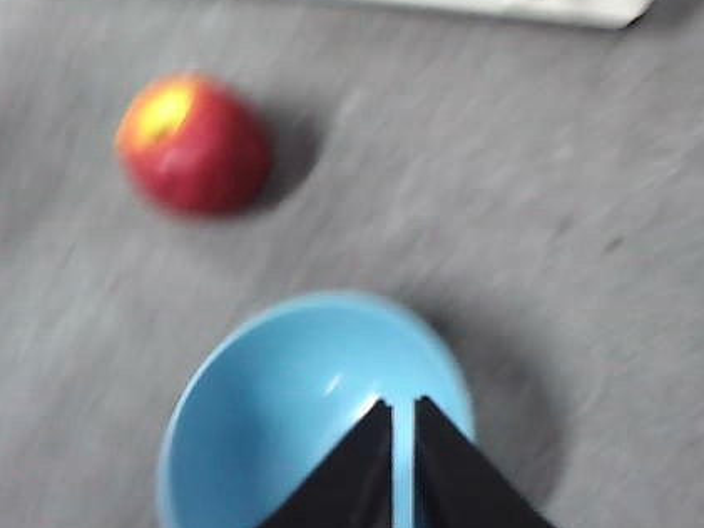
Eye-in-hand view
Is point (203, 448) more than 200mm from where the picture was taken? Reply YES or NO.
YES
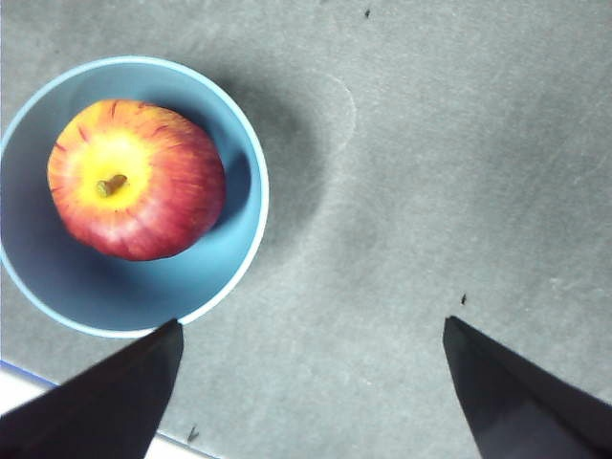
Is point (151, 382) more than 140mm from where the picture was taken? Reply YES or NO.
NO
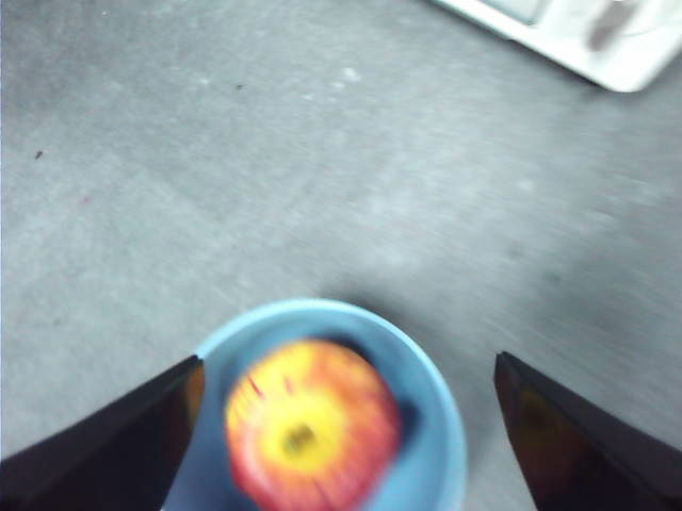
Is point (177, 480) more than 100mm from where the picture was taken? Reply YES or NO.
YES
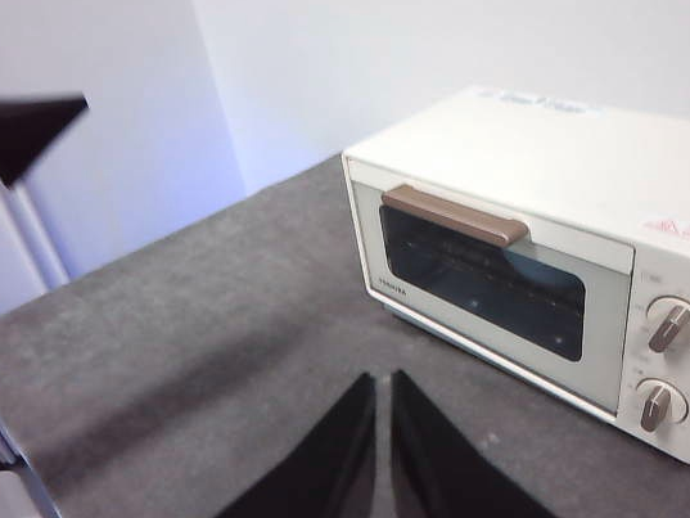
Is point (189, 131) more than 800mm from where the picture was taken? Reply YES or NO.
YES
